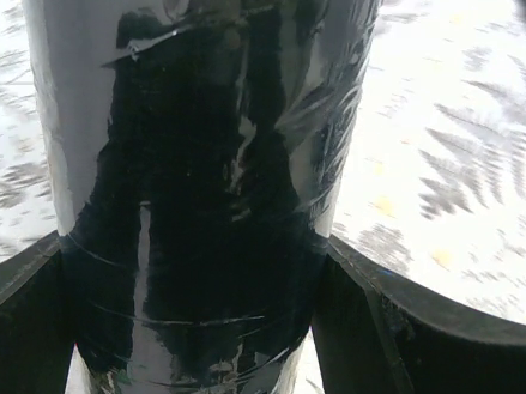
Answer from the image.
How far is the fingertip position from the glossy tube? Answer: 93 millimetres
